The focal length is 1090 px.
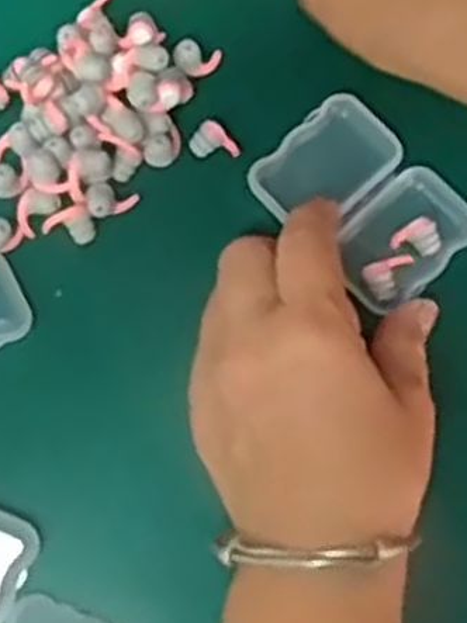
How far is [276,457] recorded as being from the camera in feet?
1.09

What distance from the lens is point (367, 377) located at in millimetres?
343

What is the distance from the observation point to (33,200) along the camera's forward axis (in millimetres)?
394

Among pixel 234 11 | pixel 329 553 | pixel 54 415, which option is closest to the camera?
pixel 329 553

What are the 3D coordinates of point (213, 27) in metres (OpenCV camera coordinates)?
(-0.008, -0.113, 0.426)

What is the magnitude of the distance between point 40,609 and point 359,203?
0.18 meters

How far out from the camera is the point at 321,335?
34.0 cm

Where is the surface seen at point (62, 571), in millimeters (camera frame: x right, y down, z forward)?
(-59, 89, 372)

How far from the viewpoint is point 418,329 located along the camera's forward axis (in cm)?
38.4

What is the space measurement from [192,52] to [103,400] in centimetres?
13.7

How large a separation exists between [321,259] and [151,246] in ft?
0.25

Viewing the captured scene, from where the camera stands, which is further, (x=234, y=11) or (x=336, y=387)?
(x=234, y=11)

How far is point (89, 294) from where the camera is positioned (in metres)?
0.40

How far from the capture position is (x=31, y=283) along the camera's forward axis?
395mm

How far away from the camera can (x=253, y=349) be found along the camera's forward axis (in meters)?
0.35

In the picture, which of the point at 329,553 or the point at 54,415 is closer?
the point at 329,553

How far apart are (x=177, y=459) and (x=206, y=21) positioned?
0.17m

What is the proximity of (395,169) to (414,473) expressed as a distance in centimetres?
12.7

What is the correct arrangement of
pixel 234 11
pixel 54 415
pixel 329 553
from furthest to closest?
pixel 234 11, pixel 54 415, pixel 329 553

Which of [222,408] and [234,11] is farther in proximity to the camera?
[234,11]

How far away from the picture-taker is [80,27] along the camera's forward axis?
0.41 meters

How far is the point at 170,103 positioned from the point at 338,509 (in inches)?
6.40

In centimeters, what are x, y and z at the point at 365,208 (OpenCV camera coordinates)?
(4.9, -3.8, 40.6)
